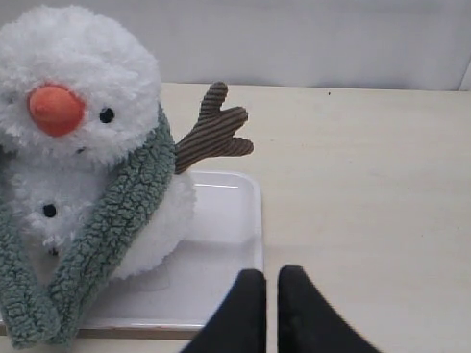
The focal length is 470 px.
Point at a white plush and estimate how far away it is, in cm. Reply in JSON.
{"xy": [71, 47], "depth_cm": 26.4}
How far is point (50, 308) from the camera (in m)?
0.267
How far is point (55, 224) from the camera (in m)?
0.294
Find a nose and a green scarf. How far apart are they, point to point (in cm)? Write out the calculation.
Nose: pixel (56, 110), depth ~ 25.8 cm
Green scarf: pixel (38, 314), depth ~ 25.9 cm
Difference across the image ~ 11.1 cm
Depth difference = 25.9 - 25.8 = 0.1 cm
Total distance = sqrt(difference across the image**2 + depth difference**2) = sqrt(11.1**2 + 0.1**2) = 11.1 cm
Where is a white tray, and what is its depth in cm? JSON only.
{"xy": [169, 302], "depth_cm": 34.9}
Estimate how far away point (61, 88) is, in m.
0.261
